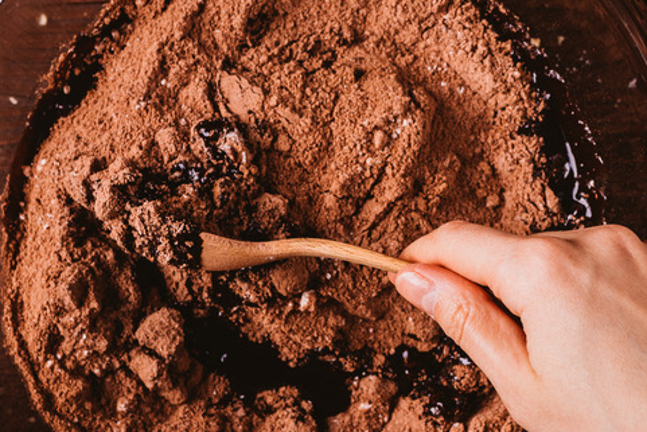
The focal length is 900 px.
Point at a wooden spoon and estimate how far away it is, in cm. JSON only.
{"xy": [284, 249], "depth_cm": 36.8}
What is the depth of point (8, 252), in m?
0.408
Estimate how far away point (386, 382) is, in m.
0.400
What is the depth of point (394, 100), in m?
0.376
